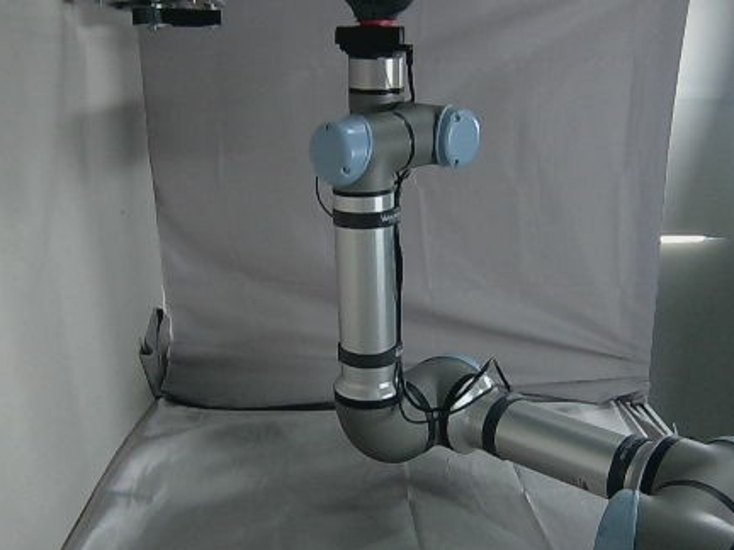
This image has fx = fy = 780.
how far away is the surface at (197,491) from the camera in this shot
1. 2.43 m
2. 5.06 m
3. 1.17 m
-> 3
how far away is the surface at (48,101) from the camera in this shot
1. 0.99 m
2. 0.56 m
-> 1
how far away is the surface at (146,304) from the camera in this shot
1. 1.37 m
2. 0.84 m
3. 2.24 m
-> 1
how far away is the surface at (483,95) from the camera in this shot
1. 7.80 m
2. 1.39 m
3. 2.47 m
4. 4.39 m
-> 2
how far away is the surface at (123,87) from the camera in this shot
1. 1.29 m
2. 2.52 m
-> 1
